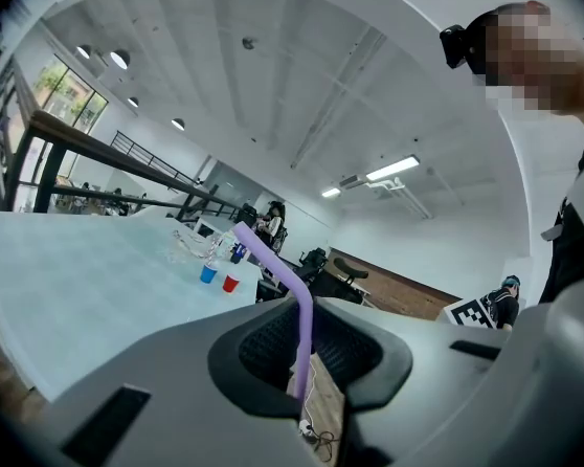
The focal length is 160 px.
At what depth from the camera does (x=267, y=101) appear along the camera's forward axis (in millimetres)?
3172

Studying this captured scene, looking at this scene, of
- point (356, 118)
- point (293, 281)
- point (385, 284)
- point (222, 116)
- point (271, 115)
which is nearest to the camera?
point (293, 281)

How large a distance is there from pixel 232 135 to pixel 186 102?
2138mm

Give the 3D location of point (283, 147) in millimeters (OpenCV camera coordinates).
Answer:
(-344, -2984, 5025)

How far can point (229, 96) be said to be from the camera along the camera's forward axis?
132.73 inches

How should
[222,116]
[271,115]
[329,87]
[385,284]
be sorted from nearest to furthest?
[329,87] → [385,284] → [271,115] → [222,116]

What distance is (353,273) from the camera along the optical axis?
4.255 ft

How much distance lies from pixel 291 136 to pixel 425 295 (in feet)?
16.954

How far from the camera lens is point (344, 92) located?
193.9cm

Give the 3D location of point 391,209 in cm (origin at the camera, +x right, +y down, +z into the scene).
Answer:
(285.1, -64.5, 398.6)

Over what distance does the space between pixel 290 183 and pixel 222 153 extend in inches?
109.04

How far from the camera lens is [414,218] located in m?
3.130

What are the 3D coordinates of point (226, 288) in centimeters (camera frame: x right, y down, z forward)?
(-29.7, 25.1, 68.5)

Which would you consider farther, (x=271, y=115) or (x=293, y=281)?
(x=271, y=115)

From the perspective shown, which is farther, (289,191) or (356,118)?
(289,191)

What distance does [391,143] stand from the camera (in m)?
2.414

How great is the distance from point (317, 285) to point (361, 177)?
268.7 cm

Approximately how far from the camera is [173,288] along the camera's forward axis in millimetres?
486

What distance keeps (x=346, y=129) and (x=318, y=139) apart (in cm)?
89.2

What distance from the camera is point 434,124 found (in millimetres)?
1505

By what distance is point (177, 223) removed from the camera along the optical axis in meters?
1.090

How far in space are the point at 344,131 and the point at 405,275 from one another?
335.3 centimetres
